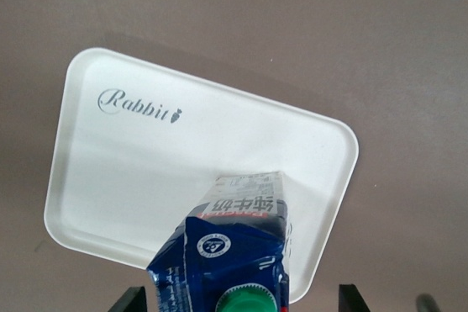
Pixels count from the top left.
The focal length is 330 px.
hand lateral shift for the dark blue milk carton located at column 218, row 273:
1 cm to the left.
